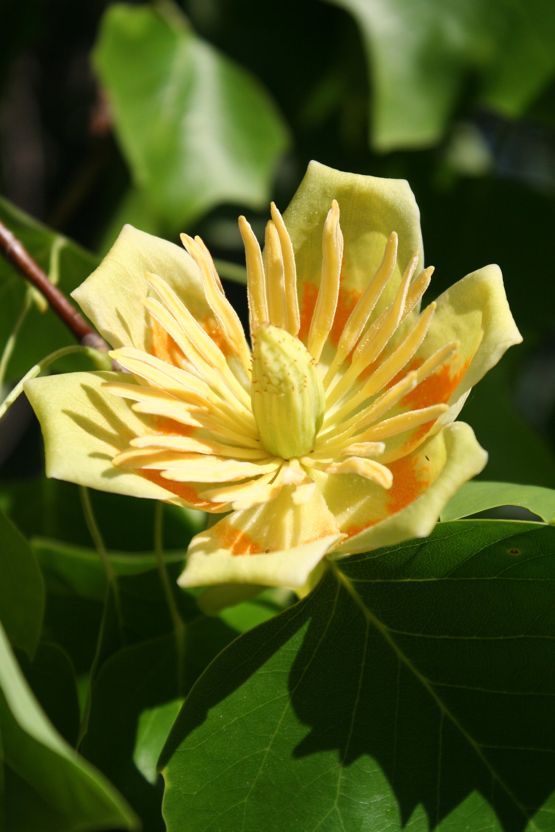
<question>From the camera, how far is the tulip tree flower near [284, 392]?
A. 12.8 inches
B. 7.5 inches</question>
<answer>B.</answer>
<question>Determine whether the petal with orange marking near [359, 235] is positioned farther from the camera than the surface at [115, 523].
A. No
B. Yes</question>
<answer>A.</answer>
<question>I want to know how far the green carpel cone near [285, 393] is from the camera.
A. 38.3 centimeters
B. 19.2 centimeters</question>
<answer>B.</answer>
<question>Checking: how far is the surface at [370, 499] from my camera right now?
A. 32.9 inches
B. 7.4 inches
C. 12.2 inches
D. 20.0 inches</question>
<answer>B.</answer>
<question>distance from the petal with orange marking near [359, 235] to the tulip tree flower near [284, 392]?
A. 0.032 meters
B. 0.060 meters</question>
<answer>A.</answer>
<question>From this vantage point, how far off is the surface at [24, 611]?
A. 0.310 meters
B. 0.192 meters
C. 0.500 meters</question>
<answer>B.</answer>
